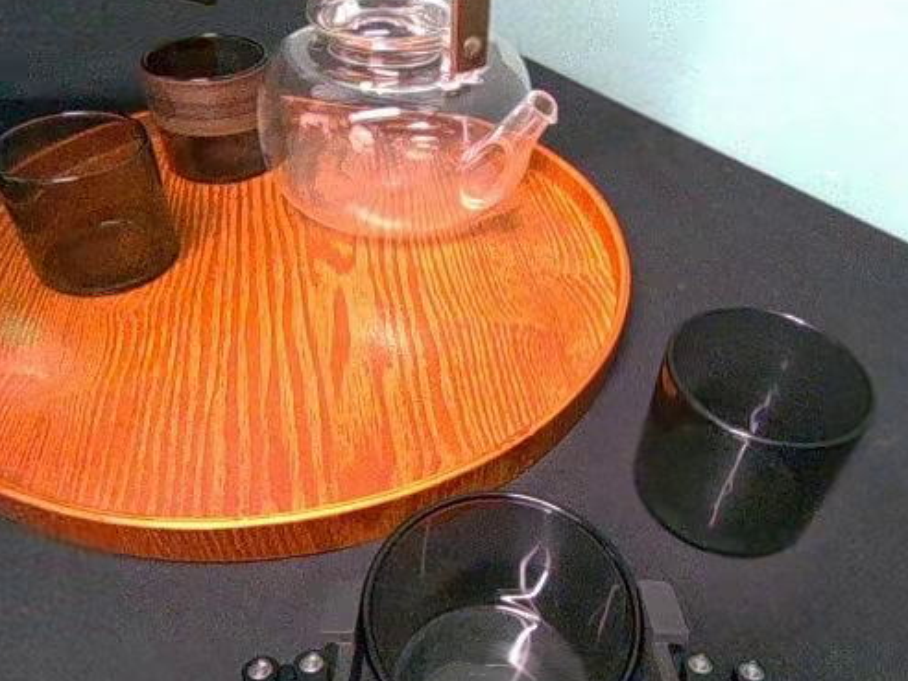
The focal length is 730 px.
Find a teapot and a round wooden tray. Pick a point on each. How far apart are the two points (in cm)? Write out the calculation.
Teapot: pixel (403, 119), depth ≈ 32.7 cm
Round wooden tray: pixel (312, 381), depth ≈ 30.0 cm
Difference in the image plane ≈ 12.3 cm
Depth difference = 32.7 − 30.0 = 2.7 cm
Straight-line distance = √(difference in the image plane² + depth difference²) = √(12.3² + 2.7²) = 12.6 cm
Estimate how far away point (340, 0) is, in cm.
34.1
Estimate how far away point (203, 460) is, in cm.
26.7
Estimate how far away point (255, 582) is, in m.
0.234
